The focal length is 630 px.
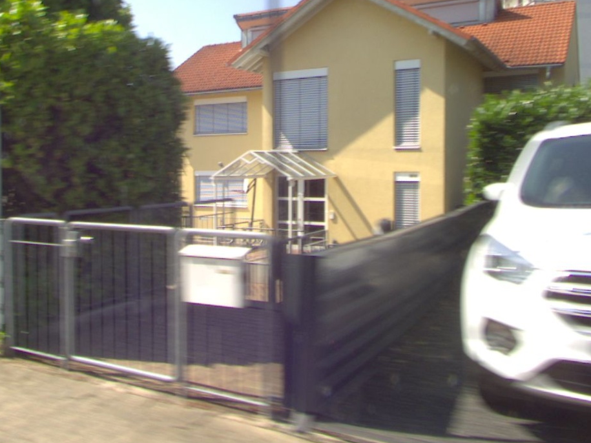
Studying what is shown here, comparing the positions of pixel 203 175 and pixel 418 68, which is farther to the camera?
pixel 203 175

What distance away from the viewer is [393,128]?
19.3m

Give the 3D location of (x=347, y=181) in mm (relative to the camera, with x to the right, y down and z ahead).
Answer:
(1583, -1216, 19986)

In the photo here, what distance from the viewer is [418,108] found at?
62.3ft

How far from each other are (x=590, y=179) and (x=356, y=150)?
14922mm

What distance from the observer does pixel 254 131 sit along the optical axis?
28.2 m

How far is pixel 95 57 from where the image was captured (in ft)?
18.4

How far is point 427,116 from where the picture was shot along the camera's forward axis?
1882 centimetres

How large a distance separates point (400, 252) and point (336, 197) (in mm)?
15215

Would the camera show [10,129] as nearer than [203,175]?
Yes

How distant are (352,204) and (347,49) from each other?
4.60 metres

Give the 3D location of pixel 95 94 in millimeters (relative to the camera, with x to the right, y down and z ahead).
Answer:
(-1833, -1116, 5585)

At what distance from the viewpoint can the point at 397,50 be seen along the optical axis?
62.5 feet

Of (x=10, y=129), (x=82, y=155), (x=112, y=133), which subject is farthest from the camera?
(x=112, y=133)

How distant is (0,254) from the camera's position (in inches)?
185

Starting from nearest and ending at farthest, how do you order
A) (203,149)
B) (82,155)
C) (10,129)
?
(10,129)
(82,155)
(203,149)

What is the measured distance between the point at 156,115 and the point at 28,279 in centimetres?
220

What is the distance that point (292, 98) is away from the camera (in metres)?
20.7

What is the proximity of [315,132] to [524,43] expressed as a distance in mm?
9466

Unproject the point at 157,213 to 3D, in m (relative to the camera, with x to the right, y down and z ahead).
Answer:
(-1.46, -0.08, 6.55)

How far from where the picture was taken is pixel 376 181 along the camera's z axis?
64.3 ft

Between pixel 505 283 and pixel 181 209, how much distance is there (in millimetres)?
4361

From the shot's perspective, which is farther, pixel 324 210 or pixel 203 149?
pixel 203 149
